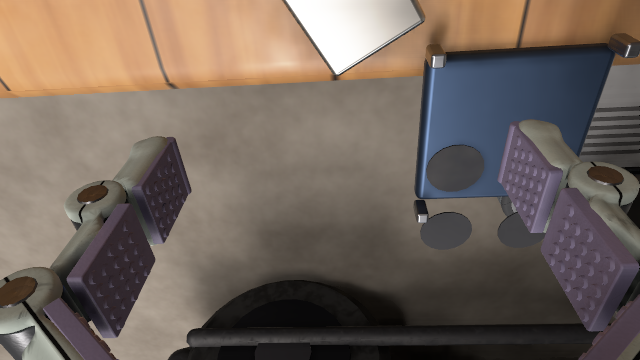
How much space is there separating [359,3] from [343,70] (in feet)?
0.103

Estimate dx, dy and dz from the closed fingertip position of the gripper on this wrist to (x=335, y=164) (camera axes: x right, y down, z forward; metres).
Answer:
(0.042, -0.041, 1.160)

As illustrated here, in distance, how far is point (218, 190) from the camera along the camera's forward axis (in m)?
1.377

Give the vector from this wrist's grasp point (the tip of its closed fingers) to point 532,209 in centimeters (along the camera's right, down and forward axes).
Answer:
(5.3, 1.6, -2.3)

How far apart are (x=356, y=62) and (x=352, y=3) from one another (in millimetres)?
27

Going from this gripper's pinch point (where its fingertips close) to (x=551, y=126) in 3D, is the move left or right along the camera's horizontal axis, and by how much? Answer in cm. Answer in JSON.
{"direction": "right", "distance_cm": 6.2}

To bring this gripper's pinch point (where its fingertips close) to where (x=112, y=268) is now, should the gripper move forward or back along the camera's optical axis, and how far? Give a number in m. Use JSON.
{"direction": "back", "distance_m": 0.040}

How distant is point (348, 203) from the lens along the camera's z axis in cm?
139.1

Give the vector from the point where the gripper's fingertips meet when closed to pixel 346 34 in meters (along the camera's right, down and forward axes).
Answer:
(0.005, -0.059, 0.051)

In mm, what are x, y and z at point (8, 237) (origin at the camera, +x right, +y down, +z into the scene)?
(-1155, 213, 1542)

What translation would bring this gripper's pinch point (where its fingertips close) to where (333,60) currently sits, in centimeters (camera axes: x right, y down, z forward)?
(0.0, -4.9, 5.8)

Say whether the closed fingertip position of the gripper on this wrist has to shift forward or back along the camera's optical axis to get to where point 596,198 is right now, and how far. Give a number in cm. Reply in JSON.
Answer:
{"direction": "back", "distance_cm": 4.2}

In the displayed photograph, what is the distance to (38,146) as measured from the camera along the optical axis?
129.8 cm

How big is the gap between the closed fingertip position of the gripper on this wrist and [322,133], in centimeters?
110.4

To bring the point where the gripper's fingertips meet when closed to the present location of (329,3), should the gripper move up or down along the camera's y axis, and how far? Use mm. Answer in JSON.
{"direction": "up", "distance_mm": 70}

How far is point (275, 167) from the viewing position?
1315mm

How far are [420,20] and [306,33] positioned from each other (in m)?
0.052

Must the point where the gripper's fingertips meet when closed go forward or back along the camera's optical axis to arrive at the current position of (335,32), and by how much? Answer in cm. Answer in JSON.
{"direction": "forward", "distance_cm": 5.0}

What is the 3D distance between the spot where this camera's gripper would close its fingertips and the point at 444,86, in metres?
0.120

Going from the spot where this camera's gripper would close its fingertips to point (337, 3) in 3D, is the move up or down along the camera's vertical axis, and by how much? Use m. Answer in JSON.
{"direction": "up", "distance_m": 0.070}
